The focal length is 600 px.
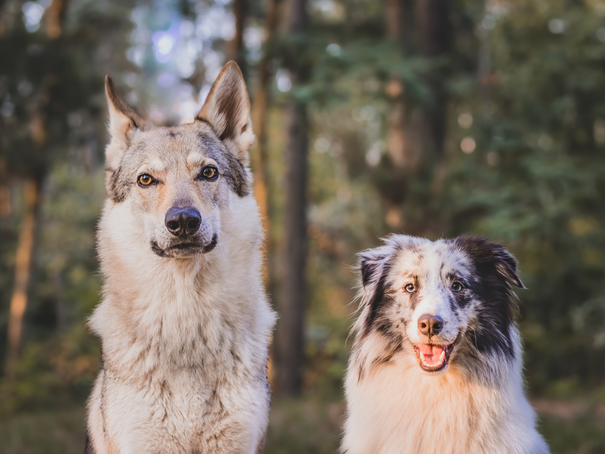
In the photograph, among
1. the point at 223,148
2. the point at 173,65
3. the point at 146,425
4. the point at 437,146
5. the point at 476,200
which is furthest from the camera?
the point at 173,65

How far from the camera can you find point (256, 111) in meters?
10.8

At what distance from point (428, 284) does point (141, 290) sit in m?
1.67

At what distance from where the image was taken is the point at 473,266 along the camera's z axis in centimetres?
364

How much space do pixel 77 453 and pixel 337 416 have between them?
12.2 feet

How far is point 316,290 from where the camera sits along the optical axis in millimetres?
19034

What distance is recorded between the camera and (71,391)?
14.3 m

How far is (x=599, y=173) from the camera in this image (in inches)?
446

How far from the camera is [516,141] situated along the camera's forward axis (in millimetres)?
9443

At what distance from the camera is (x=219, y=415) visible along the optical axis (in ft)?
10.6

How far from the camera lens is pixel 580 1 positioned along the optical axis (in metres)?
12.2

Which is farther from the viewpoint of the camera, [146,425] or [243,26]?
[243,26]

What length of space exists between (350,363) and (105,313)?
5.21ft

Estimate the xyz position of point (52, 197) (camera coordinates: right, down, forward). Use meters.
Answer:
(-7.63, -0.89, 18.19)

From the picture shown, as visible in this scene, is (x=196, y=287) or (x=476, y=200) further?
(x=476, y=200)

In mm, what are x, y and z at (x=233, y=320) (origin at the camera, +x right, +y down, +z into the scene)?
(-397, 543, 3457)

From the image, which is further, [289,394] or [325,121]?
[325,121]

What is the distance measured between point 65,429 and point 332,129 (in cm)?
1432

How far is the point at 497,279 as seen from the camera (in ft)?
12.1

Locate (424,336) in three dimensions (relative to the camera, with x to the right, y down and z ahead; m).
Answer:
(0.66, 0.60, 3.26)

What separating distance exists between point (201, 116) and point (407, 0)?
9202mm

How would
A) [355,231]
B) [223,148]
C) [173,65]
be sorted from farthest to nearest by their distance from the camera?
[173,65]
[355,231]
[223,148]

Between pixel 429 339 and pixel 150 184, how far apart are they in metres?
1.81
